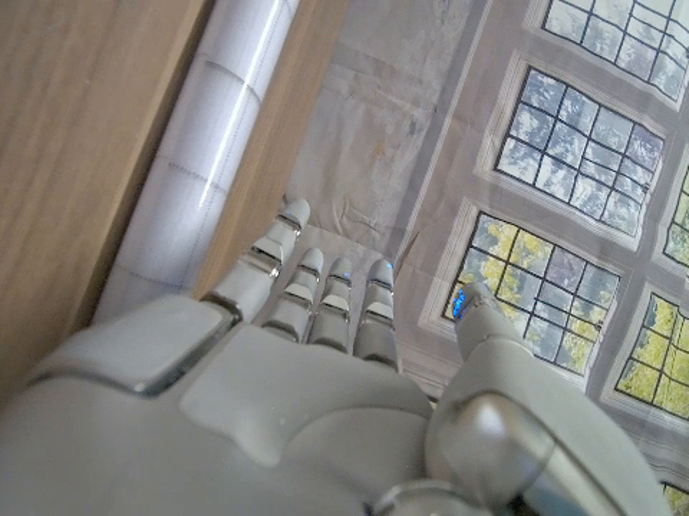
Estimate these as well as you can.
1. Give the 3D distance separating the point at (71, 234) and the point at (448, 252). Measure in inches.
17.7 in
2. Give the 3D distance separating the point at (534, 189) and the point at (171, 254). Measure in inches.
20.7 in
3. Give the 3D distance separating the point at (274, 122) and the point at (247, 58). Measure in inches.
7.0 in
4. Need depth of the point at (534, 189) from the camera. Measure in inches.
19.7 in
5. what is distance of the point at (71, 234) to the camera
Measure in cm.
12.6 cm
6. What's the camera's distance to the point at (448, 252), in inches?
19.2 in
